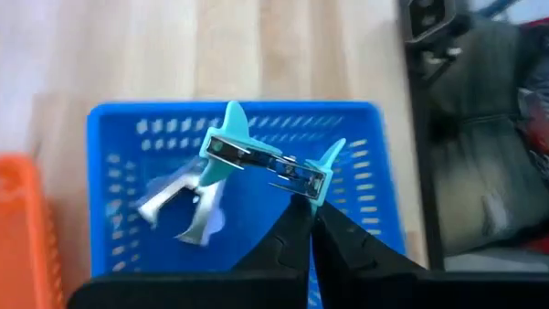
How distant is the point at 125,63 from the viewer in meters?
0.187

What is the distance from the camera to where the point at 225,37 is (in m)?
0.214

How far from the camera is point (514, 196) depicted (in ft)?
1.595

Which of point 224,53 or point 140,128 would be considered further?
point 224,53

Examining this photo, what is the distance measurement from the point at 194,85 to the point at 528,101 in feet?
1.872

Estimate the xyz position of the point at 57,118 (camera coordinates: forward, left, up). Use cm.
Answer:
(17.0, 12.3, 2.0)

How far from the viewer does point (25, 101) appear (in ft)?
0.545

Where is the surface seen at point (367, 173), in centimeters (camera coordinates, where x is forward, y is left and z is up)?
(17.4, -5.5, -1.1)

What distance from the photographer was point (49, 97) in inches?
6.70

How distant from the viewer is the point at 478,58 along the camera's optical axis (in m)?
0.527

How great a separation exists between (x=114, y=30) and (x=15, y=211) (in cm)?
11.7

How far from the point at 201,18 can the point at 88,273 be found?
0.175 metres

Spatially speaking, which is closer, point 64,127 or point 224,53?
point 64,127

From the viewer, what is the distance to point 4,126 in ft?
0.528

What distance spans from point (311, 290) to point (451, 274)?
150 millimetres

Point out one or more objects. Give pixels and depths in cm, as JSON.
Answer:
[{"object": "teal stapler remover", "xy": [261, 160], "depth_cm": 9.7}]

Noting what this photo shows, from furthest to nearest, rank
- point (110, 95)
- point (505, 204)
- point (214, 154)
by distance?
point (505, 204)
point (110, 95)
point (214, 154)

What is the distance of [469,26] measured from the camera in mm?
229
